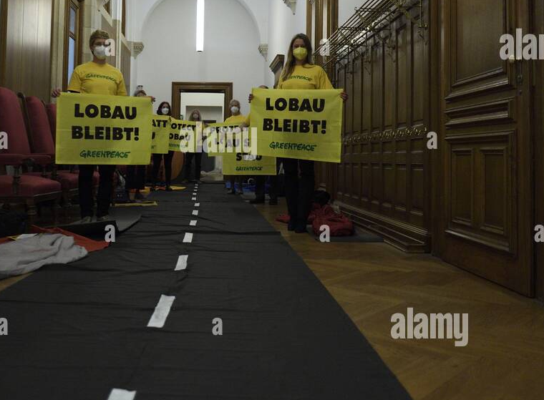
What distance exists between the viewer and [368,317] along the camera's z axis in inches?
89.0

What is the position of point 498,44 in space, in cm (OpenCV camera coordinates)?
(122, -85, 300)

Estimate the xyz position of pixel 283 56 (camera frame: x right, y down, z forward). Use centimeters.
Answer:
(24, -318, 1172)

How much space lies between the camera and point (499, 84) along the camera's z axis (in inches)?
116

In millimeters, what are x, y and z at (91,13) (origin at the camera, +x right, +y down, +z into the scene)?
(-3570, -3675, 10062)

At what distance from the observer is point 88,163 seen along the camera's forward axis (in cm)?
448

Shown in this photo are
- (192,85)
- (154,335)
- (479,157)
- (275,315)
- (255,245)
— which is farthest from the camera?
(192,85)

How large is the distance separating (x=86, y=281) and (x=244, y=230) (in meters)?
2.29

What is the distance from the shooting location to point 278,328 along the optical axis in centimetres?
201

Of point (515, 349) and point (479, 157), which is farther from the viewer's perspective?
point (479, 157)

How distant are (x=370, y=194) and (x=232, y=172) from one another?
2.80 m

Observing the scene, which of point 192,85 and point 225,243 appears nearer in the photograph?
point 225,243

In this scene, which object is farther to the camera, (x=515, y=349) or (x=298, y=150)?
(x=298, y=150)

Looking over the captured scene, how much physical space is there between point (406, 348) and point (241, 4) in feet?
54.2

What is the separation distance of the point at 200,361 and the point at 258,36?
16380mm

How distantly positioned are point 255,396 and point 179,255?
83.2 inches

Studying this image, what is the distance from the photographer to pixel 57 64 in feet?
26.6

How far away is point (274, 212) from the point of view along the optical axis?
22.4 ft

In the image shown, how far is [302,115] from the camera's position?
477 cm

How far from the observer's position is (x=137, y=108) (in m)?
4.76

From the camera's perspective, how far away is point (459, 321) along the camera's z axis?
2275mm

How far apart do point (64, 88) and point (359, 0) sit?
17.0ft

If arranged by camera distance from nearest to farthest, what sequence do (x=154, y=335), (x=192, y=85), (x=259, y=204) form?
(x=154, y=335), (x=259, y=204), (x=192, y=85)
